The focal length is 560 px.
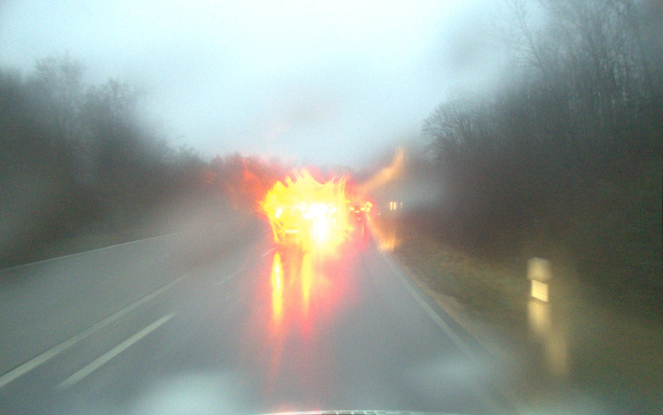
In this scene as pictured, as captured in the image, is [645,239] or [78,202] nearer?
[645,239]

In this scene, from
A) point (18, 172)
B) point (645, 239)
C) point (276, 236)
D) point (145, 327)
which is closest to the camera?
point (145, 327)

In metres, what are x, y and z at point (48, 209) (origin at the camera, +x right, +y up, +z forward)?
(-12.86, -0.22, 24.83)

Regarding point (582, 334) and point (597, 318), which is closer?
point (582, 334)

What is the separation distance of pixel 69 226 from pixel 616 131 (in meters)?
22.8

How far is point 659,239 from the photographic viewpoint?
11.1 m

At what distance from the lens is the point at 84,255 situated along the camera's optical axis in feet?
51.8

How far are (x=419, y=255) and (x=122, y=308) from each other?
11376mm

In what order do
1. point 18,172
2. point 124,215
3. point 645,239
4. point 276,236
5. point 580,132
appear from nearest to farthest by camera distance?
point 645,239 → point 276,236 → point 580,132 → point 18,172 → point 124,215

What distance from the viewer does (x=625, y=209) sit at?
43.0 feet

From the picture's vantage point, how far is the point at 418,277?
41.7 ft

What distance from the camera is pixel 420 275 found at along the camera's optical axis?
43.7 feet

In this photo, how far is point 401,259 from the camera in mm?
17053

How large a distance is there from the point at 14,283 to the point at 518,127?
18257 mm

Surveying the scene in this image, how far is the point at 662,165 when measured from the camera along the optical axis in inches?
401

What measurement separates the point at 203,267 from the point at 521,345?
29.1ft

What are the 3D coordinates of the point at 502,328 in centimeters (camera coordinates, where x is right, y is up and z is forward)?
(227, -162, 765)

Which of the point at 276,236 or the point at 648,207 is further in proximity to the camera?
the point at 276,236

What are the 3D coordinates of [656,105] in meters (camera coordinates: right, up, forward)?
(7.15, 2.10, 12.45)

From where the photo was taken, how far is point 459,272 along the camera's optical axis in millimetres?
12912

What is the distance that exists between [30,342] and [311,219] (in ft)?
48.8

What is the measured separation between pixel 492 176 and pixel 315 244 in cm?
1057

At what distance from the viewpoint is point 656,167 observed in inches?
403
